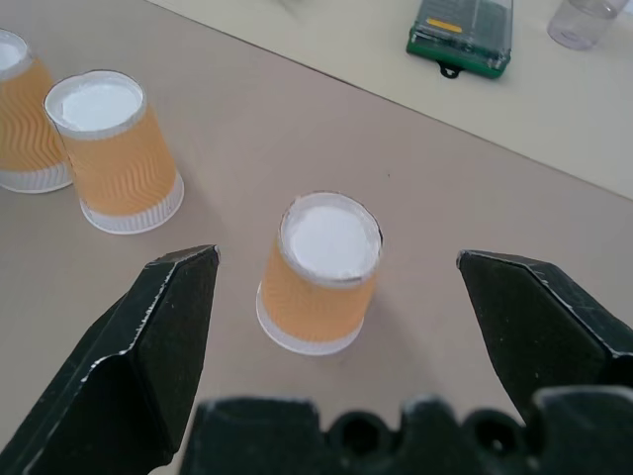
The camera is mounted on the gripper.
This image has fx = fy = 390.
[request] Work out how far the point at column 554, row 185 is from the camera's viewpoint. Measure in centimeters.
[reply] 35.5cm
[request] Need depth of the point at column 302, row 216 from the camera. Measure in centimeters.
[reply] 19.9cm
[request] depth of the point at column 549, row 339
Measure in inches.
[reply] 2.7in
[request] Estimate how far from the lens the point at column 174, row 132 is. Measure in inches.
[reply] 12.8in
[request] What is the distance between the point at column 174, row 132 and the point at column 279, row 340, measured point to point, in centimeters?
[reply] 19.6cm
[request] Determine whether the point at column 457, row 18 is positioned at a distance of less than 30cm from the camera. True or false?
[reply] False
